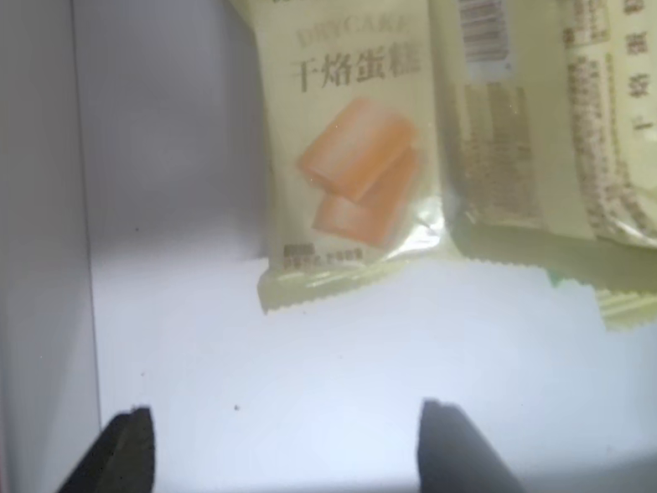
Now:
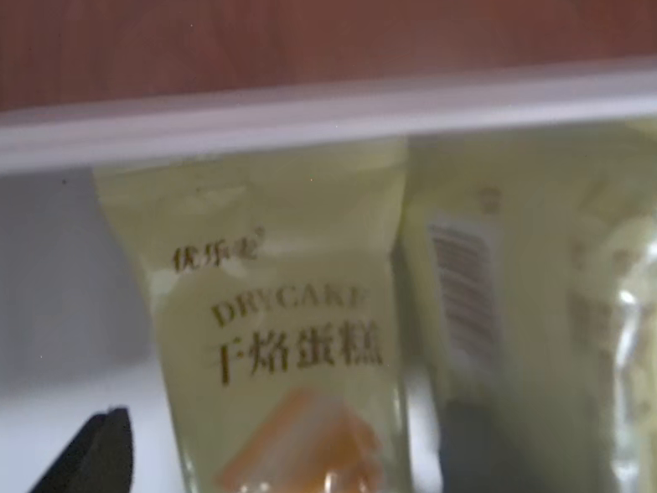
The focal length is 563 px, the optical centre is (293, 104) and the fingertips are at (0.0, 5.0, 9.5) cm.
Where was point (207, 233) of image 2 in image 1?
out of view
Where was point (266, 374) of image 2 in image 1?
[334, 86]
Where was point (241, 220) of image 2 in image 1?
out of view
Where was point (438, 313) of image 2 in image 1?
[458, 41]
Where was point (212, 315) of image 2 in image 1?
[297, 38]
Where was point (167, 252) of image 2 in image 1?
out of view
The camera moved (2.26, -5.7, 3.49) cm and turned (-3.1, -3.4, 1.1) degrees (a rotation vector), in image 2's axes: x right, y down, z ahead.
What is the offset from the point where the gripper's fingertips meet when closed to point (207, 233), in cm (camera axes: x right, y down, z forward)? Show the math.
Same point in image 1: out of view, so can't triangulate
Depth ≈ 10.0 cm
Right of the camera ≈ -1.5 cm
Down from the camera ≈ 2.1 cm
Offset = (right, down, depth) - fingertips = (-1.5, 2.1, 10.0) - (0.0, 5.0, 9.5) = (-1.5, -2.9, 0.5) cm
Between the fingers? no
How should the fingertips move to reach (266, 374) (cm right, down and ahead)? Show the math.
Same point in image 1: (334, 86)
Lens distortion: small
Corrected for the turn = (334, 86) rotated by (3.1, 3.4, -1.1) degrees = (367, 54)
Parallax in y = 54 - 374 = -320 px
Pixels from centre = 54 - 104 = -50 px
Depth = (focal length × move down - pixels from centre × move ahead) / parallax = (563 × (-5.7) - (-50) × 3.49) / (-320) = (-3209.1 - (-174.5)) / (-320) = -3034.6 / (-320) = 9.5 cm
Right of the camera ≈ -0.4 cm
Down from the camera ≈ 4.3 cm
Offset = (right, down, depth) - fingertips = (-0.4, 4.3, 9.5) - (0.0, 5.0, 9.5) = (-0.4, -0.7, 0.0) cm
Between the fingers? yes
